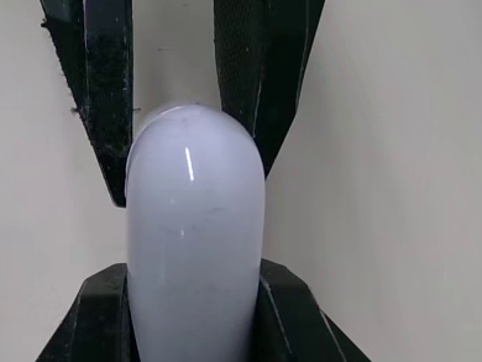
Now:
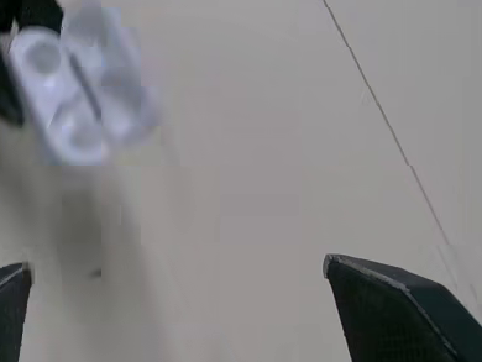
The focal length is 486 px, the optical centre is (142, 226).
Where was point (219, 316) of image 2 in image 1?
[429, 181]
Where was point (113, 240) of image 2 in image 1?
hidden
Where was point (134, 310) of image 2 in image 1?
[313, 177]
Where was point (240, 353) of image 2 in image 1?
[459, 230]
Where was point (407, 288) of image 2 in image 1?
on the gripper
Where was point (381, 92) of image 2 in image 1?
out of view
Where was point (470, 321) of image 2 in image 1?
on the gripper
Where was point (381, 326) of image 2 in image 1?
on the gripper
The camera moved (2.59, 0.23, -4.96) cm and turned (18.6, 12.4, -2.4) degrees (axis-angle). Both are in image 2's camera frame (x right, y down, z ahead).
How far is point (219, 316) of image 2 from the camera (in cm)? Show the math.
Match in image 1: (429, 181)
Lens distortion: small
With the camera's turn undone = (429, 181) rotated by (-18.6, -12.4, 2.4) degrees = (304, 347)
Disparity in x = 304 - 219 = 85 px
Pixels from centre = 304 - 142 = 162 px
Depth = (focal length × move right - pixels from centre × move ahead) / disparity = (486 × 2.59 - 162 × (-4.96)) / 85 = (1258.74 - (-803.52)) / 85 = 2062.26 / 85 = 24.3 cm
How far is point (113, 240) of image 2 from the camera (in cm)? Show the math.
Match in image 1: hidden, so can't triangulate
Depth ≈ 24.4 cm
